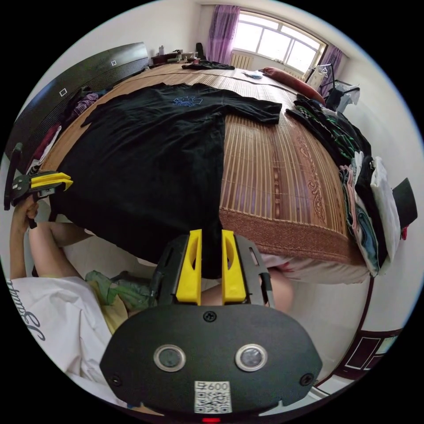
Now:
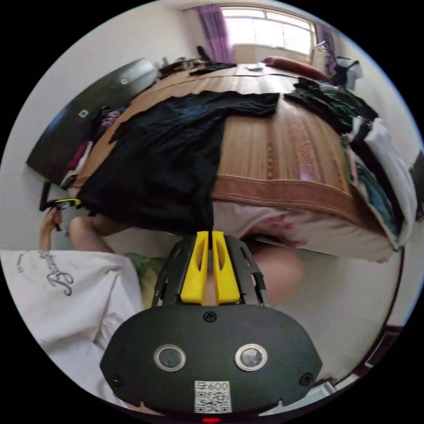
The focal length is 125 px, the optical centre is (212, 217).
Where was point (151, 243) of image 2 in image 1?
[116, 254]
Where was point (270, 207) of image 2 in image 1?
[276, 254]
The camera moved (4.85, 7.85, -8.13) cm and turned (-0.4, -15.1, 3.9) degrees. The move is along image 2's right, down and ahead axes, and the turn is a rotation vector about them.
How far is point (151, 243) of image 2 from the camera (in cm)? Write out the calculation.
Same point in image 1: (116, 254)
Lens distortion: too large to triangulate
Depth by eye ~ 94.4 cm
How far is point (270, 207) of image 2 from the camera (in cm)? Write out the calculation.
Same point in image 1: (276, 254)
Lens distortion: too large to triangulate
Depth by eye ~ 24.9 cm
